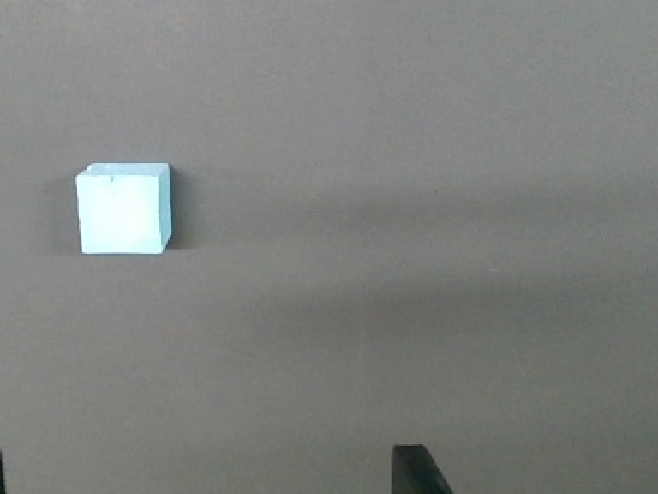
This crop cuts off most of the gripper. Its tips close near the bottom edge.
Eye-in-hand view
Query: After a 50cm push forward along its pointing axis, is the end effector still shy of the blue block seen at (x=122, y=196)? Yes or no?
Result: No
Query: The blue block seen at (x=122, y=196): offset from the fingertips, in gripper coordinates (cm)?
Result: 7.7 left, 6.5 up and 32.1 forward
